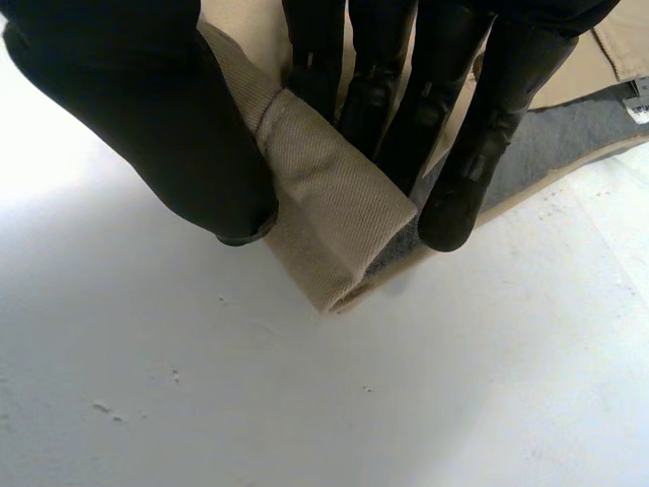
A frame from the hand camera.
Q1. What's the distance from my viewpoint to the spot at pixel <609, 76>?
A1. It's about 21.7 cm away.

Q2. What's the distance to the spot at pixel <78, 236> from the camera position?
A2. Roughly 10.7 cm.

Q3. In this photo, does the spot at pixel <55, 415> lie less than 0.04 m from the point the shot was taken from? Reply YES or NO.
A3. NO.

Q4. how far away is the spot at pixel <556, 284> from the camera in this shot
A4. The camera is 15.8 cm from the spot at pixel <556, 284>.

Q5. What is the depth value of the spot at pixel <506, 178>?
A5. The spot at pixel <506, 178> sits about 17.3 cm away.

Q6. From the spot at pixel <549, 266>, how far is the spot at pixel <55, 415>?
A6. That's roughly 17.1 cm.

